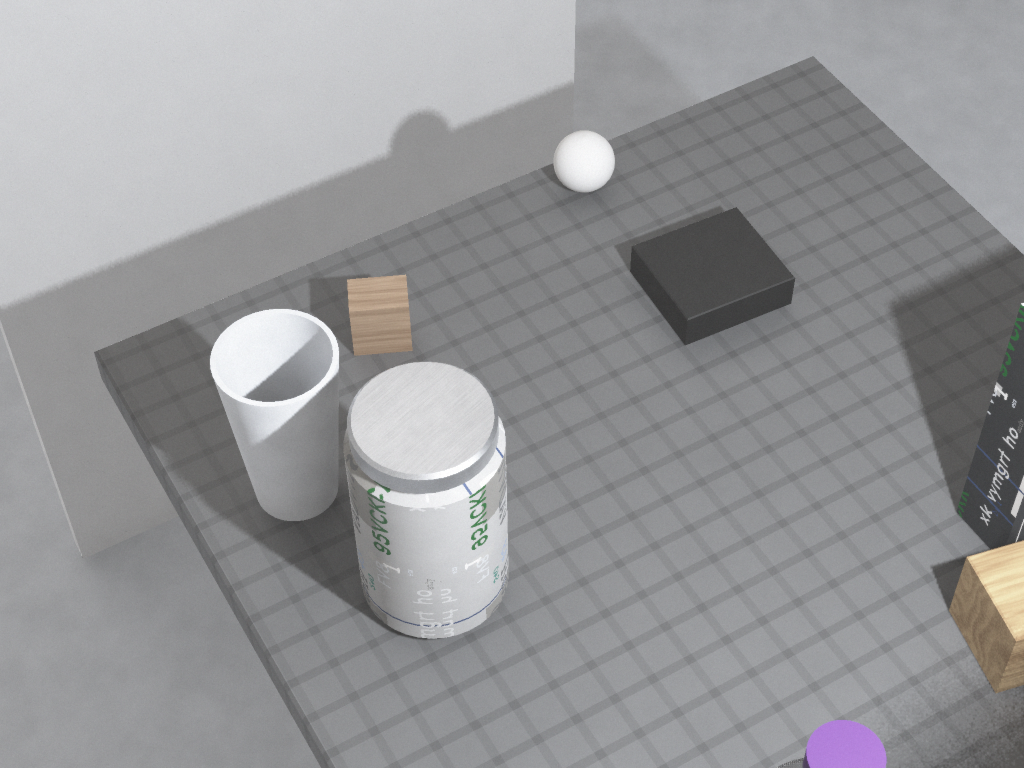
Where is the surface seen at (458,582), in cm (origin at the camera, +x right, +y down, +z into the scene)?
(-2.7, 10.1, 91.0)

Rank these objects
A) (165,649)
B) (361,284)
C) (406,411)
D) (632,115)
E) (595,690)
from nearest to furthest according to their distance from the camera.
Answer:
(406,411) → (595,690) → (361,284) → (165,649) → (632,115)

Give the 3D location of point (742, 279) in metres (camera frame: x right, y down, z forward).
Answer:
(0.140, -0.063, 1.084)

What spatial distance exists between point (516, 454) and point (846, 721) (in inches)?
14.96

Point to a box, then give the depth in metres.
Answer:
[711,275], 1.086 metres

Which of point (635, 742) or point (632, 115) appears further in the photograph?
point (632, 115)

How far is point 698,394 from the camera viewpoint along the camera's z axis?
1.058m

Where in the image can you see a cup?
[289,429]

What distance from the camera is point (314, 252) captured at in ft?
5.343

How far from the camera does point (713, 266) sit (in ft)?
3.578

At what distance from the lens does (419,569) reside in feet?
2.940

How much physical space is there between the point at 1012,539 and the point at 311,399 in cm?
38.5

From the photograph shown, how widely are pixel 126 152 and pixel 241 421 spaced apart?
571 mm

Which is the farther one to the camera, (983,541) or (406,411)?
(983,541)

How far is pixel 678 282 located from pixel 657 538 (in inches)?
6.84

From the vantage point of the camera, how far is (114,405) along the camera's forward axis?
1.630m

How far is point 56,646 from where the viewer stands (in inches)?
66.74

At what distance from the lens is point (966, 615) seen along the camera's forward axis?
36.95 inches

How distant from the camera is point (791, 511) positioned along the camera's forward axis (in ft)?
3.292
